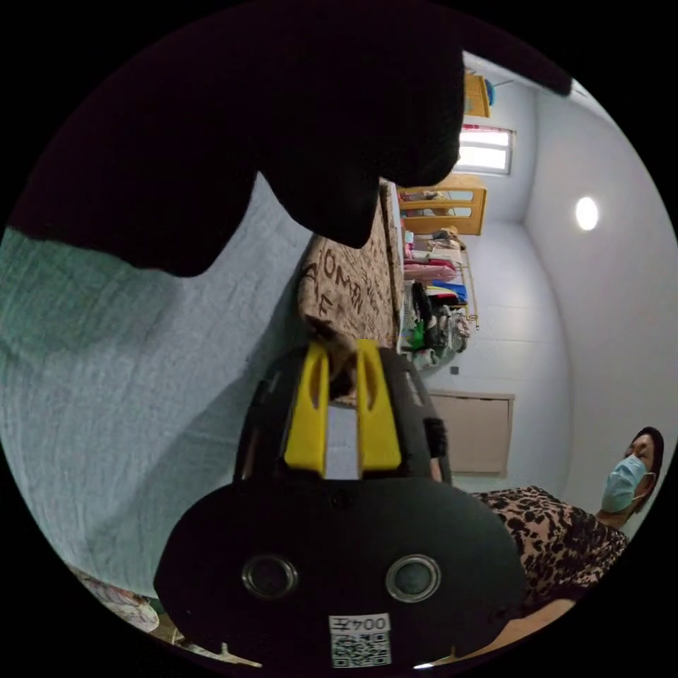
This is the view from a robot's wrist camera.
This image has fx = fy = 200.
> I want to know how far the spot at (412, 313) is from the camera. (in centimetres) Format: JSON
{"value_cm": 205.4}
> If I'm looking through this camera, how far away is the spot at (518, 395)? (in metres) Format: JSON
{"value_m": 2.078}
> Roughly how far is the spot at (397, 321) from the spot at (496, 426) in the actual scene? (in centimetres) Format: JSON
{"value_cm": 259.5}
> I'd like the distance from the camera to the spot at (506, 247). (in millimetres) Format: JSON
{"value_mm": 2628}
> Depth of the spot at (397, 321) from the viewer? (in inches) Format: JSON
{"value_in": 29.3}
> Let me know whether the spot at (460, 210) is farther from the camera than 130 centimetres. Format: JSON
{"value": true}
